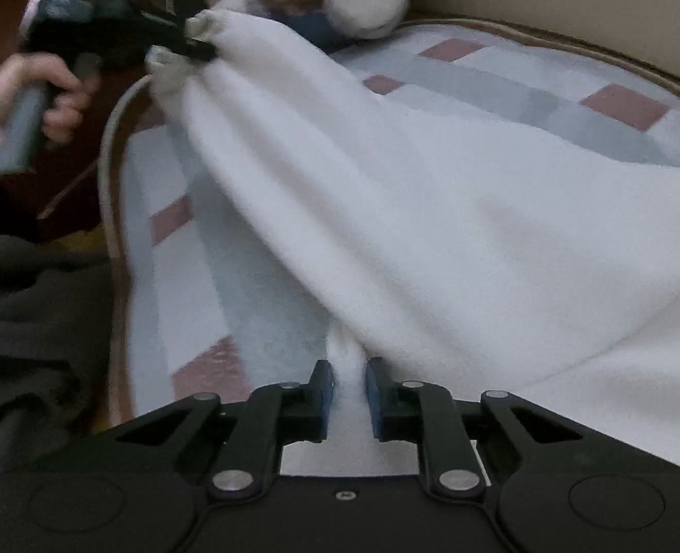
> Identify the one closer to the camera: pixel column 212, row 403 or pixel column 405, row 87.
Pixel column 212, row 403.
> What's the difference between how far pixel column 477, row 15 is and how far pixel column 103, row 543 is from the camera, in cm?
About 37.4 centimetres.
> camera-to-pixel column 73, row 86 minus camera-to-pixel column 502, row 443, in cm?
About 14.4 centimetres.
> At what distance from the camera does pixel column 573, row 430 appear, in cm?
About 6.8 centimetres.
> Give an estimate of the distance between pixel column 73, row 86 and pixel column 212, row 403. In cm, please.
About 27.9 centimetres.
